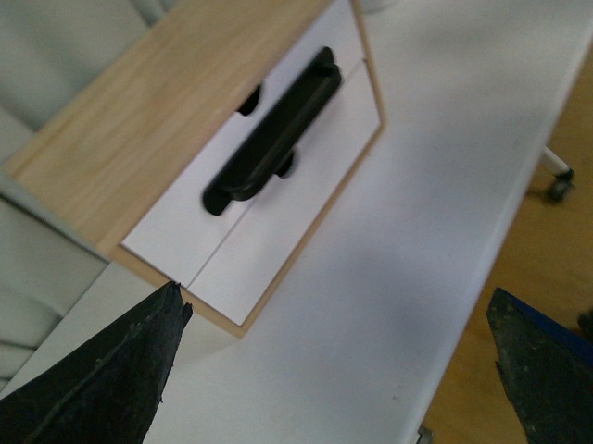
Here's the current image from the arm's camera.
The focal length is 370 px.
How far should the hand move laterally to line up with the drawer at (235, 277)? [centimetres] Tell me briefly. -> About 7.1 cm to the left.
Right or left: which way to slide the gripper toward the handle? Tell me briefly. -> Looks like left.
How far does the hand have to reach forward to get level with the handle? [centimetres] Tell me briefly. -> Estimated 22.2 cm.
Tell me whether the jaws would still fall short of the drawer at (235, 277) once pushed 40 cm along their axis. (Y/N) -> N
